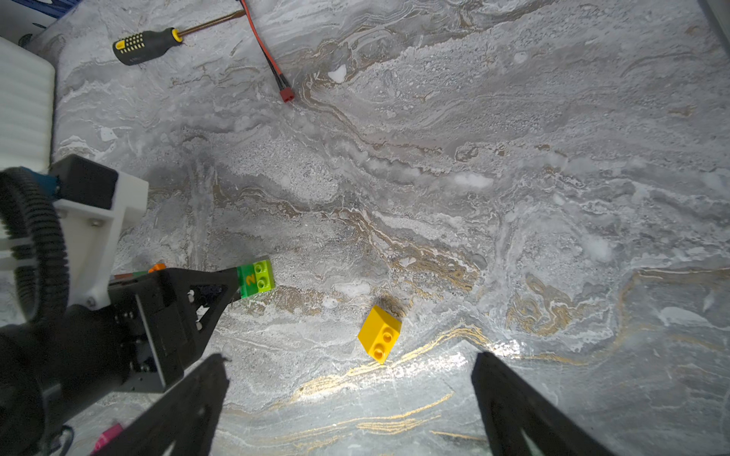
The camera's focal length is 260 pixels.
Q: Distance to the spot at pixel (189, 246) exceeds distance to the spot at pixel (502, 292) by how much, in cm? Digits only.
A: 9.3
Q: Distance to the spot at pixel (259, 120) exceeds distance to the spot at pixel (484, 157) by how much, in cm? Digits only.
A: 6.7
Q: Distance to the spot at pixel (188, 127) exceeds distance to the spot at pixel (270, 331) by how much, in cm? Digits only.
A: 4.8
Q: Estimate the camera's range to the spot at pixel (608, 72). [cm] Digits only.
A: 22.1
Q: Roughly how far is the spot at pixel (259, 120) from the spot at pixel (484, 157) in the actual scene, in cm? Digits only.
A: 25.5
